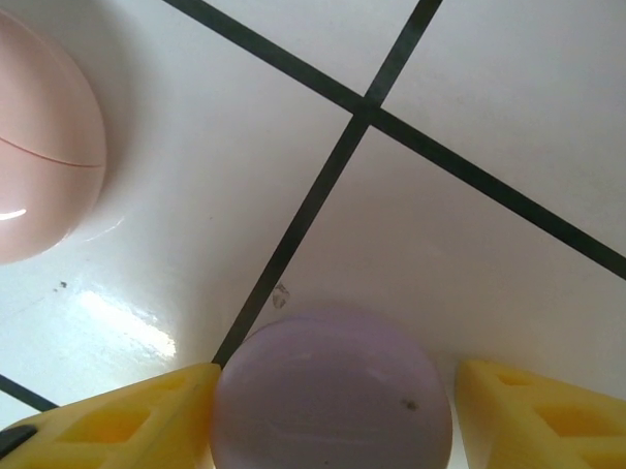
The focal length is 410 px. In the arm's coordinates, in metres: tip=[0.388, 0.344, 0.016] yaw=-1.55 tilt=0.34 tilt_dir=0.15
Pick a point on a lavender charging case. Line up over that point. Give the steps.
Lavender charging case: pixel (333, 399)
Spot straight below the gripper: (339, 383)
Error right in the image ≈ -0.001 m
Error up in the image ≈ 0.006 m (as if seen from straight overhead; perspective puts the point's pixel below the landing spot)
Image right, in the arm's axes = (cos(yaw), sin(yaw)) = (cos(-1.55), sin(-1.55)) = (0.021, -1.000)
Image up, in the arm's axes = (-sin(yaw), cos(yaw)) = (1.000, 0.021)
Move = error right * image right + error up * image up = -0.001 * (0.021, -1.000) + 0.006 * (1.000, 0.021) = (0.006, 0.001) m
Goal = tip + move = (0.388, 0.344) + (0.006, 0.001) = (0.394, 0.345) m
Distance to move = sqrt(0.006^2 + 0.001^2) = 0.006 m
Lined up to begin with (within 0.02 m)? 0.006 < 0.02, so yes
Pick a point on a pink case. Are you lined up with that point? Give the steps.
Pink case: pixel (41, 156)
Spot straight below the gripper: (339, 383)
Error right in the image ≈ -0.052 m
Error up in the image ≈ 0.051 m
Image right, in the arm's axes = (cos(yaw), sin(yaw)) = (cos(-1.55), sin(-1.55)) = (0.021, -1.000)
Image up, in the arm's axes = (-sin(yaw), cos(yaw)) = (1.000, 0.021)
Move = error right * image right + error up * image up = -0.052 * (0.021, -1.000) + 0.051 * (1.000, 0.021) = (0.050, 0.053) m
Goal = tip + move = (0.388, 0.344) + (0.050, 0.053) = (0.438, 0.397) m
Distance to move = sqrt(0.050^2 + 0.053^2) = 0.073 m
Lined up (within 0.02 m)? 0.073 >= 0.02, so no
